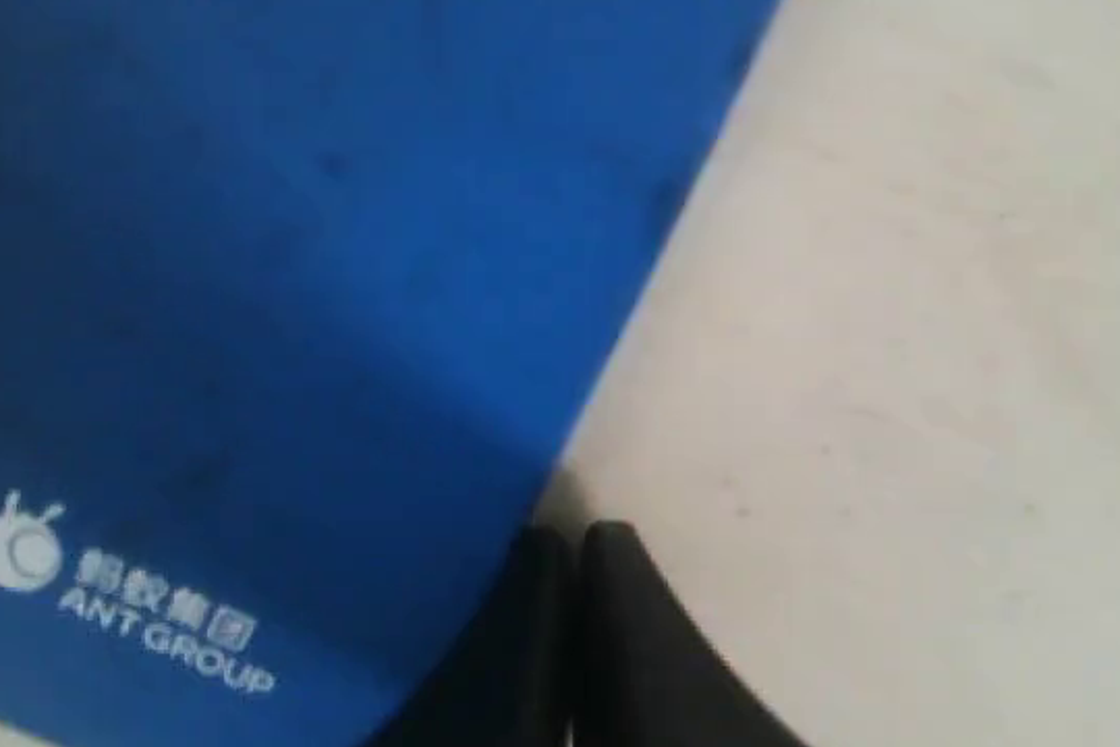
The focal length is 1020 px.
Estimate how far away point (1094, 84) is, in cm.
10.9
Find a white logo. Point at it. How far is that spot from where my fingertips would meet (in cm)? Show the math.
Where the fingertips would meet: at (577, 599), depth ≈ 12.0 cm
White logo: at (19, 557), depth ≈ 11.2 cm
Ahead = object depth − fingertip depth = 11.2 − 12.0 = -0.8 cm
Right of the fingertips ≈ -6.0 cm
Down from the fingertips ≈ -0.7 cm
Distance = √(ahead² + right² + down²) = √((-0.8)² + (-6.0)² + (-0.7)²) = 6.1 cm
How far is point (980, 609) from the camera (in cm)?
12.1
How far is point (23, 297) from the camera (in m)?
0.108
